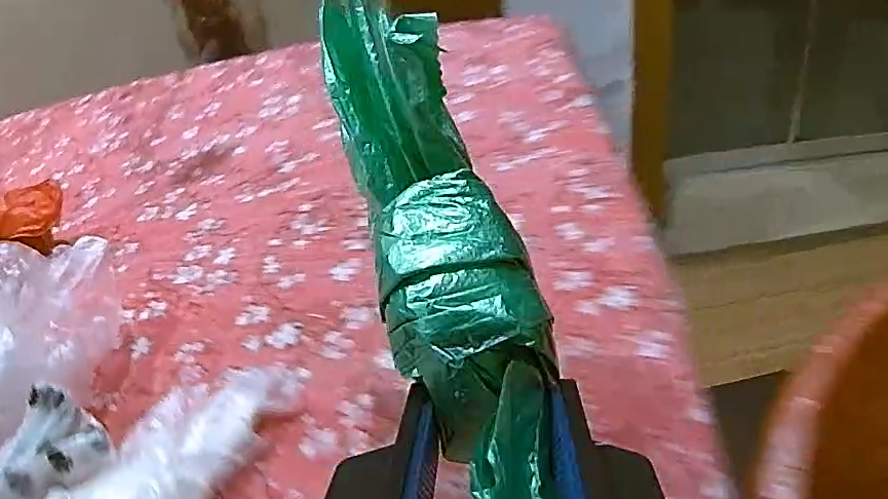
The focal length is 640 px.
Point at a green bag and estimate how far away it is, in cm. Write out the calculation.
Pixel: (465, 315)
Opposite edges: (376, 271), (517, 235)
Size in the image = sqrt((517 - 376)**2 + (271 - 235)**2) = 146 px
Physical size ~ 2.7 cm
Distance from the camera = focal length * physical size / size in the image = 640 * 2.7 / 146 = 11.8 cm
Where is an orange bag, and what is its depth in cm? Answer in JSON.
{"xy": [32, 228], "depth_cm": 25.6}
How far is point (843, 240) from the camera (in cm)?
131.9
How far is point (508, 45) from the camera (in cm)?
41.4
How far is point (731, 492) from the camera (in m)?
0.175
